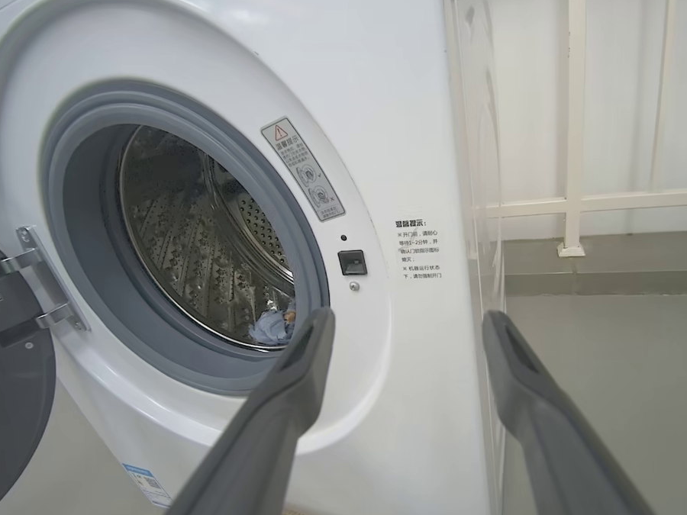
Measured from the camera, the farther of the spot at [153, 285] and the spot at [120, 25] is the spot at [153, 285].
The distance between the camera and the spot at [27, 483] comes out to 814 millimeters.
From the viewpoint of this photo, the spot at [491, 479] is 345 millimeters away.
